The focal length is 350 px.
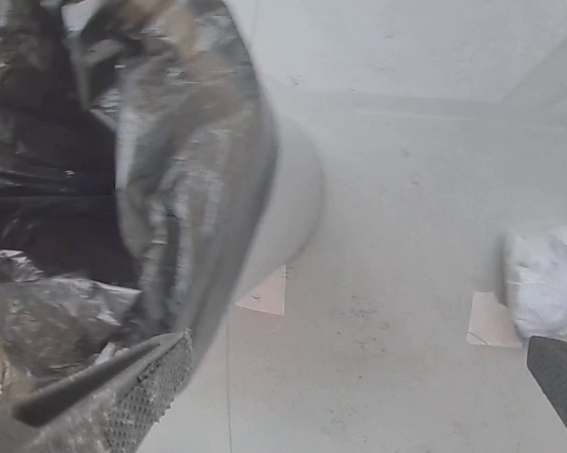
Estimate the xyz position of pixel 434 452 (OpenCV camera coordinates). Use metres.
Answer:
(0.159, 0.269, 0.355)

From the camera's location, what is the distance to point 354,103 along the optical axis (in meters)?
0.34

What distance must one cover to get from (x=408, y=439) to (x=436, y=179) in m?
0.30

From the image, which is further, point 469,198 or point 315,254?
point 315,254

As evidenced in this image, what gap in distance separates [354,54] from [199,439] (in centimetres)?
53.8

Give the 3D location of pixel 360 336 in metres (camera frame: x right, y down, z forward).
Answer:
(0.078, 0.118, 0.368)

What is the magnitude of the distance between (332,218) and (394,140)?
3.95 inches

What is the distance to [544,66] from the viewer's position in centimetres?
25.6

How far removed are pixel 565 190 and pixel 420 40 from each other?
0.21 meters

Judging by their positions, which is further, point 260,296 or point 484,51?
point 260,296

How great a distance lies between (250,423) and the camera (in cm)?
44.2

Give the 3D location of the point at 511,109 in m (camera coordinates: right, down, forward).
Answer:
(0.212, -0.108, 0.276)

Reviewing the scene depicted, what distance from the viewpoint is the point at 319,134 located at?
0.35 m

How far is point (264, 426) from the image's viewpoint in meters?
0.43

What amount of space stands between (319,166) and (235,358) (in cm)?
25.4

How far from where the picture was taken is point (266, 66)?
1.204 feet

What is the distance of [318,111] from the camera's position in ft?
1.15

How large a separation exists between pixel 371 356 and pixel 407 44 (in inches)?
12.87

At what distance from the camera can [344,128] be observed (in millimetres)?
343

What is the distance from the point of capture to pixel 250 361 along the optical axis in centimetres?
42.5
